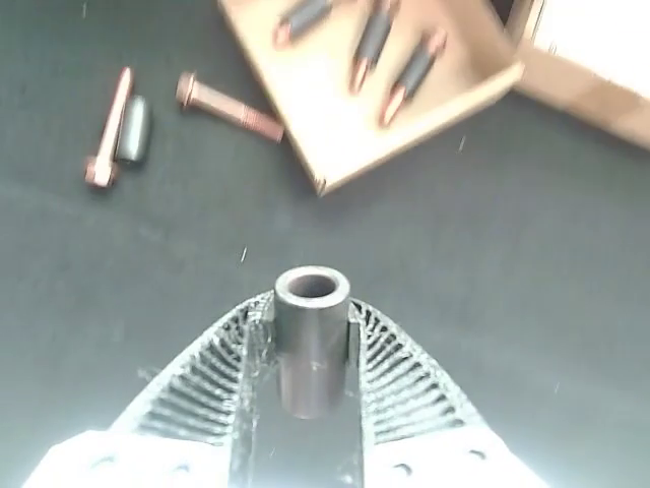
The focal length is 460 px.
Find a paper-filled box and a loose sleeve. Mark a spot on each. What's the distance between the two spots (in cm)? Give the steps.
Paper-filled box: at (599, 52), depth ≈ 32.0 cm
Loose sleeve: at (133, 128), depth ≈ 29.8 cm
Offset in the image plane ≈ 31.9 cm
Depth offset = 32.0 - 29.8 = 2.2 cm
Distance = sqrt(offset in the image plane^2 + depth offset^2) = sqrt(31.9^2 + 2.2^2) = 32.0 cm
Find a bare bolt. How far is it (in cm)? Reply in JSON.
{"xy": [229, 107], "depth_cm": 31.5}
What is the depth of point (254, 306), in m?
0.125
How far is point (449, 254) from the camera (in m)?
0.331
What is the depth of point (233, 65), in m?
0.324
